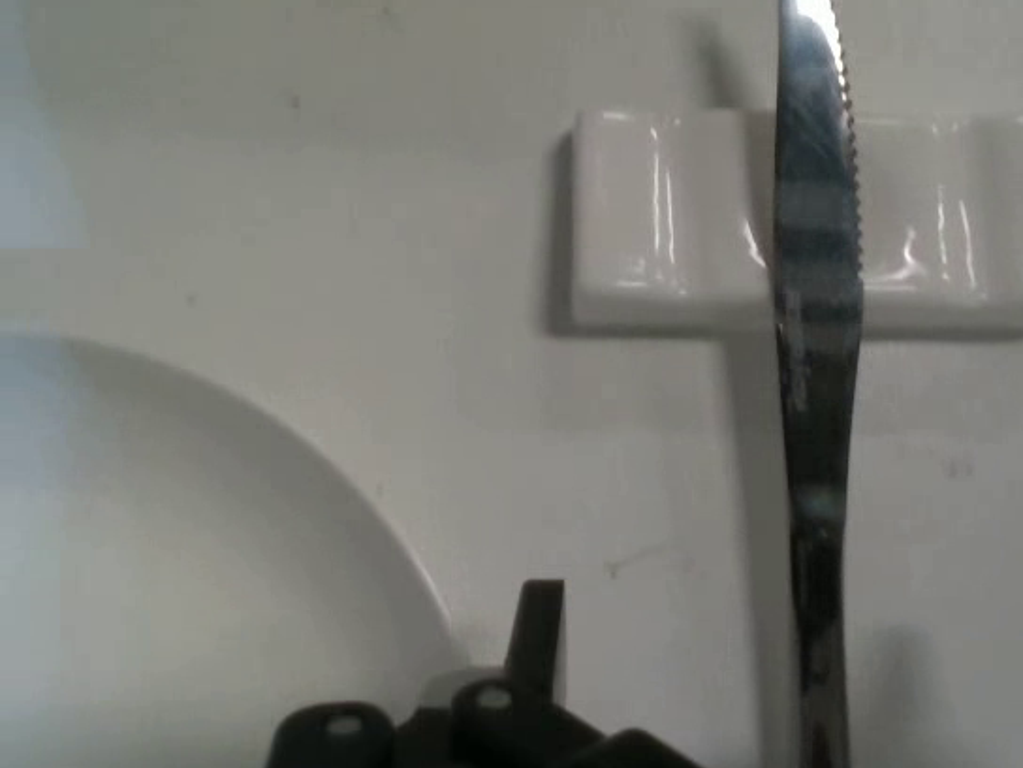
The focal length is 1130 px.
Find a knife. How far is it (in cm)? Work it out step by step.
Position in the image: (817, 217)
Edges: (781, 386), (854, 382)
Span in pixels = sqrt((854 - 781)**2 + (386 - 382)**2) = 73 px
Real span ~ 1.5 cm
Depth = focal length * real span / span in pixels = 1130 * 1.5 / 73 = 23.2 cm
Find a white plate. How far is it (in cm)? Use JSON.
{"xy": [202, 584], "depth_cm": 22.2}
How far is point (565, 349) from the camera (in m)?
0.240
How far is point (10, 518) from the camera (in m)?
0.221
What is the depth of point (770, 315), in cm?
22.9
